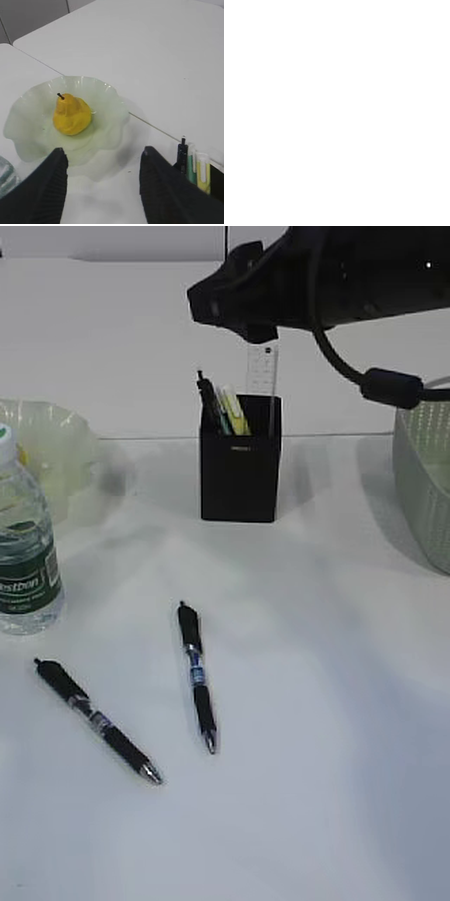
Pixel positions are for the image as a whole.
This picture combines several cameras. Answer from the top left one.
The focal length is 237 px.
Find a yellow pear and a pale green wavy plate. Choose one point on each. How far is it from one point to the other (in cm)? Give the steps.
Yellow pear: pixel (72, 114), depth ≈ 42.2 cm
Pale green wavy plate: pixel (17, 128), depth ≈ 43.4 cm
Difference across the image ≈ 10.5 cm
Depth difference = 43.4 - 42.2 = 1.2 cm
Total distance = √(difference across the image² + depth difference²) = √(10.5² + 1.2²) = 10.6 cm
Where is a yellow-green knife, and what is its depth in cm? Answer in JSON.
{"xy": [202, 172], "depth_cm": 28.5}
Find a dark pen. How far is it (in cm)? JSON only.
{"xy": [182, 154], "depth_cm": 28.0}
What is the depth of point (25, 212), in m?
0.07
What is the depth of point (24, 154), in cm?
39.4
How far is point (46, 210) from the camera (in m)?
0.08
